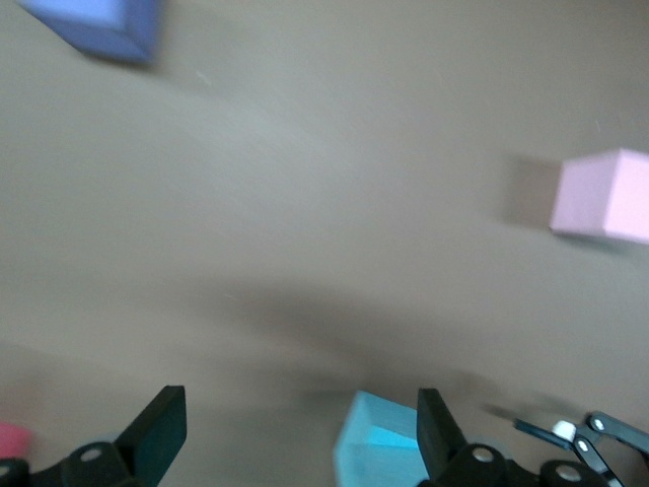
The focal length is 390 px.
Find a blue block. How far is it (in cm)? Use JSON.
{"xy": [114, 29], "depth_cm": 25.6}
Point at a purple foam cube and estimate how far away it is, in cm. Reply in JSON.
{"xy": [602, 195], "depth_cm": 28.5}
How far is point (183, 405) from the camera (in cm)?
14.8
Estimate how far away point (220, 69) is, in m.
0.314
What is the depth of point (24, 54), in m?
0.303
